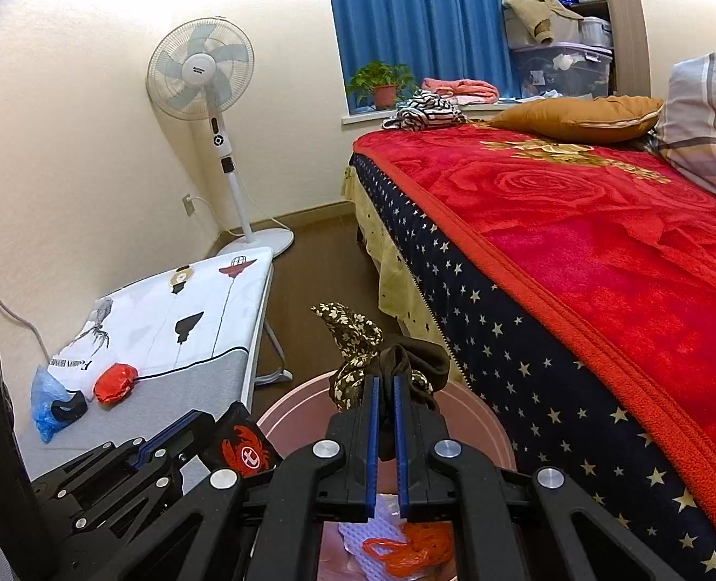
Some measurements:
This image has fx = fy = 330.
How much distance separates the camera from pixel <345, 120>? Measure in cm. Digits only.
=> 144.2
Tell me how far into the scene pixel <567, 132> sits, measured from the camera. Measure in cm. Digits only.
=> 56.4
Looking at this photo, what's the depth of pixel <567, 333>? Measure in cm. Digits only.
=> 16.3
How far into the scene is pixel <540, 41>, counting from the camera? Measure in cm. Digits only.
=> 139.6
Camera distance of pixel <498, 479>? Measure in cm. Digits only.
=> 6.1
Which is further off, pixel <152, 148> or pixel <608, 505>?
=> pixel <152, 148>
